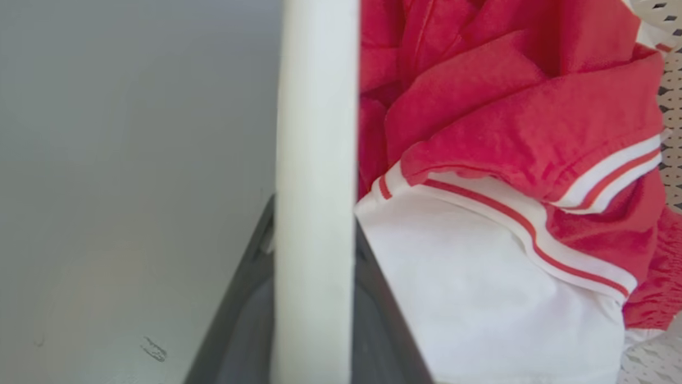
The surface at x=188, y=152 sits 24.4 cm from the camera.
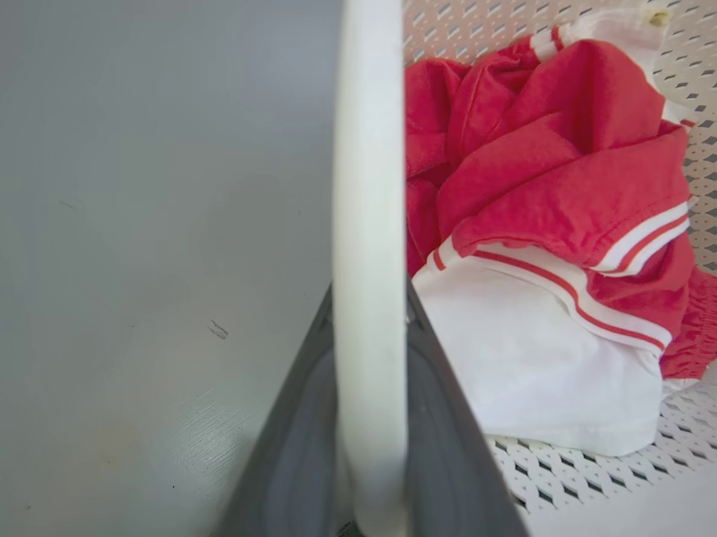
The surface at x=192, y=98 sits 30.0 cm from the camera.
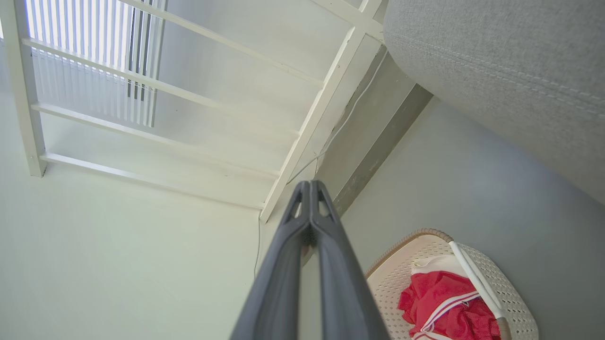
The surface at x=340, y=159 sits 89.6 cm from the camera.
